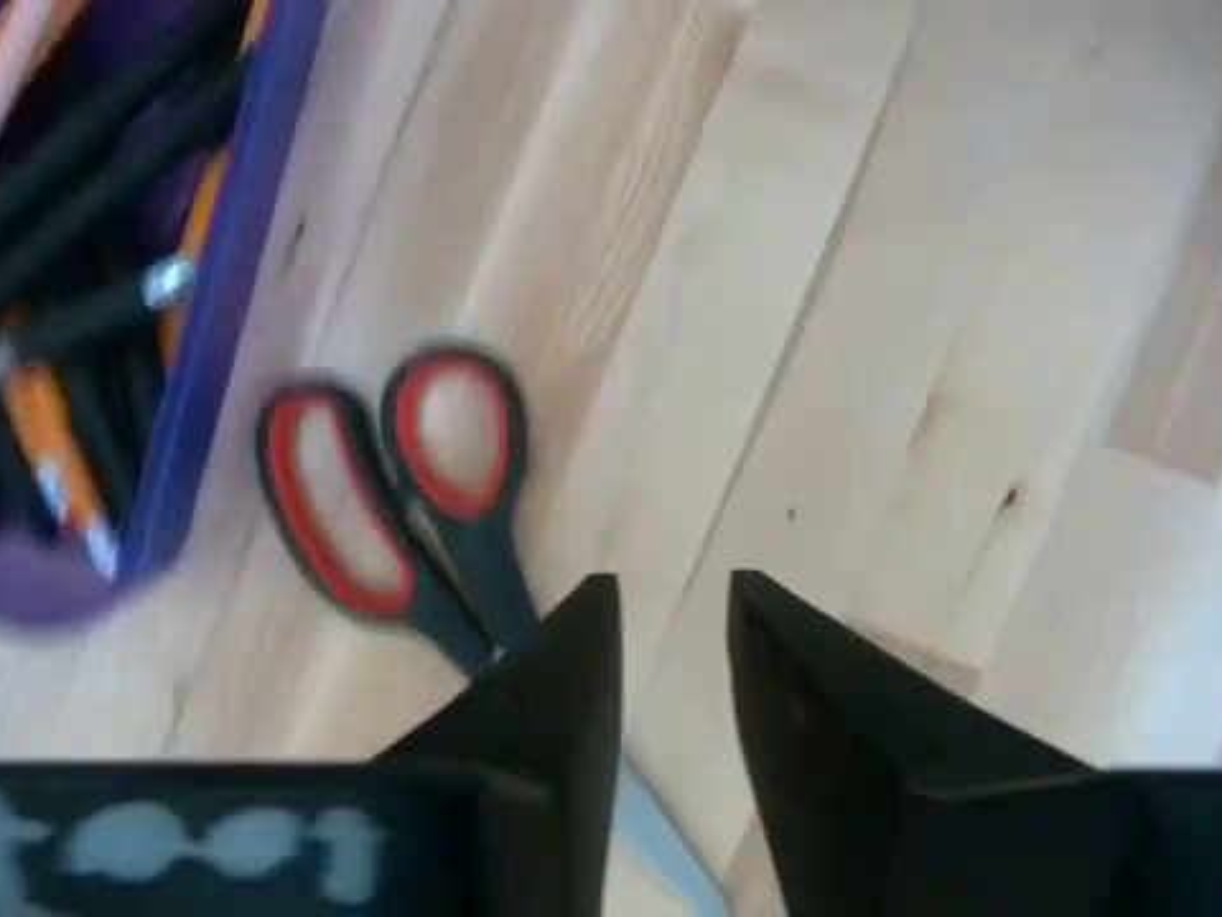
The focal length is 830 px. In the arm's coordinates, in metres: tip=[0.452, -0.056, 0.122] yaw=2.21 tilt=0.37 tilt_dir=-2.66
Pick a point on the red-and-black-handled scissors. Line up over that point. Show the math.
Red-and-black-handled scissors: at (398, 469)
Spot straight below the gripper: (619, 541)
Error right in the image: about -0.062 m
Error up in the image: about 0.020 m
Image right, in the arm's axes = (cos(yaw), sin(yaw)) = (cos(2.21), sin(2.21)) = (-0.597, 0.803)
Image up, in the arm's axes = (-sin(yaw), cos(yaw)) = (-0.803, -0.597)
Move = error right * image right + error up * image up = -0.062 * (-0.597, 0.803) + 0.020 * (-0.803, -0.597) = (0.021, -0.062) m
New position = tip + move = (0.452, -0.056) + (0.021, -0.062) = (0.473, -0.118) m
Length of the move = sqrt(0.021^2 + (-0.062)^2) = 0.065 m
Lined up before moving (within 0.02 m)? 0.065 >= 0.02, so no
